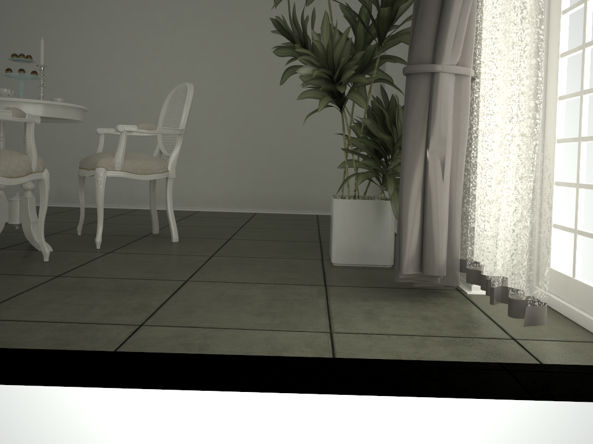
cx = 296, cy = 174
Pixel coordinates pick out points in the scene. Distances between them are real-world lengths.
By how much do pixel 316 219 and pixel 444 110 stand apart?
286 cm

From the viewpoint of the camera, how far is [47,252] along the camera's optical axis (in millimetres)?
2580

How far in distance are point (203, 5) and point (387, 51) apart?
6.28 ft

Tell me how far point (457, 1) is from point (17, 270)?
2237 mm

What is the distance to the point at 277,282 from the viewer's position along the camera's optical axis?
2.29 metres

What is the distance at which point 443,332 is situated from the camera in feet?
5.50

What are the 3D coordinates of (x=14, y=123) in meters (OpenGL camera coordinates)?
(-2.91, 0.52, -5.29)

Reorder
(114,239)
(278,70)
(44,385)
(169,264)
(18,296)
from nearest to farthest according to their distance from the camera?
(44,385)
(18,296)
(169,264)
(114,239)
(278,70)

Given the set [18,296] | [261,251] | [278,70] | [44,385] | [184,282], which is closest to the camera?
[44,385]

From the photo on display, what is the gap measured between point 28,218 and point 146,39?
2.85 m

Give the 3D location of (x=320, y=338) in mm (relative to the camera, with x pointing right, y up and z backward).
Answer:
(75, -513, -1590)

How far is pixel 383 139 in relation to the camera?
2596 millimetres

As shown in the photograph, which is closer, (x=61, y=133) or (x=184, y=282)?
(x=184, y=282)

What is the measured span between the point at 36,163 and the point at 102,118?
2.95m

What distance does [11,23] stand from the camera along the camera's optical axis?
5.26 meters

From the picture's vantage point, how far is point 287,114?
521cm

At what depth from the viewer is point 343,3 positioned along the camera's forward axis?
5163 millimetres

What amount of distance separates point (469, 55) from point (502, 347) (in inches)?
43.7

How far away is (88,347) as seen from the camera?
1.46 m

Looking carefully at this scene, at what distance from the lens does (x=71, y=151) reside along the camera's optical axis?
208 inches

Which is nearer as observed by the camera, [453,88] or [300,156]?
[453,88]

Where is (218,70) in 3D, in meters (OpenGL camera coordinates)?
(-0.80, 1.05, -5.22)
